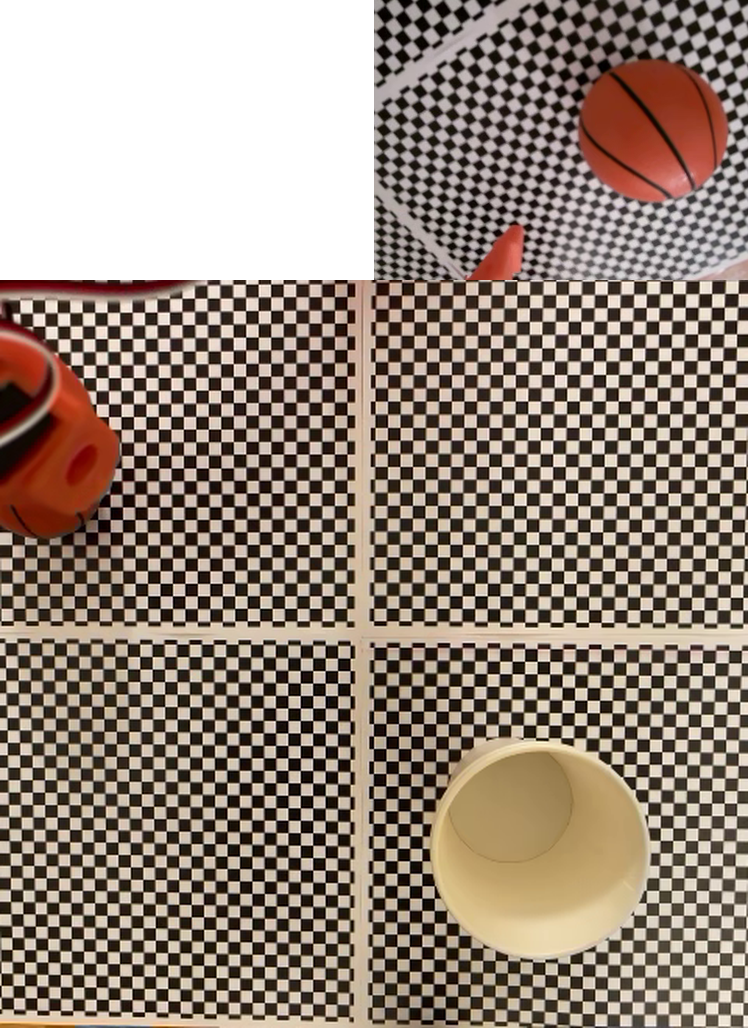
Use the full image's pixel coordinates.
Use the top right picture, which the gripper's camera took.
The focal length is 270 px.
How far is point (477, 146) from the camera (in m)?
0.151
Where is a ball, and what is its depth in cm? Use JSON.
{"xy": [653, 130], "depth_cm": 9.8}
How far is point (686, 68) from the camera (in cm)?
10.8
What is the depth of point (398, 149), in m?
0.151
